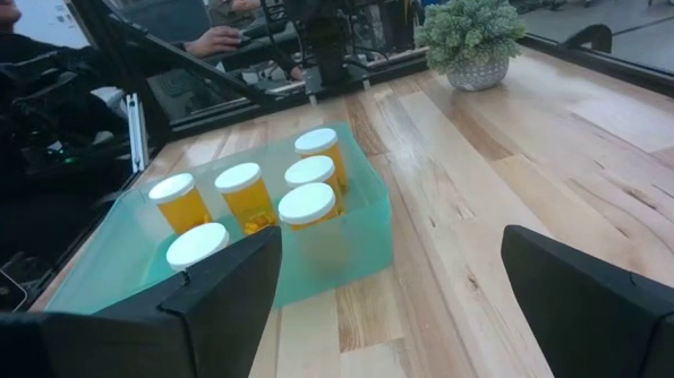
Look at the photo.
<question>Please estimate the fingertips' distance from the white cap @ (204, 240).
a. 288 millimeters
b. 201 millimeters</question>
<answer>b</answer>
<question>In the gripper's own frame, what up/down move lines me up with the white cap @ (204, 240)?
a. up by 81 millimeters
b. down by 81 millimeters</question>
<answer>b</answer>
